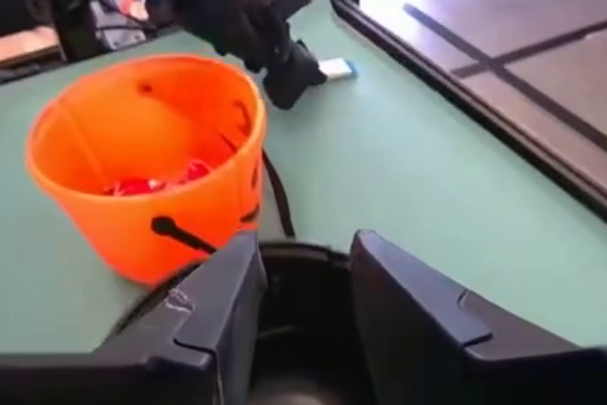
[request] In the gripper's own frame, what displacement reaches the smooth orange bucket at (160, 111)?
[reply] left 11.3 centimeters, then down 4.7 centimeters, then forward 34.1 centimeters
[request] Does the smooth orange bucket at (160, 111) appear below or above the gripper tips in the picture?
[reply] above
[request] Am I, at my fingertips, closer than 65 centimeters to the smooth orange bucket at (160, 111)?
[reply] yes
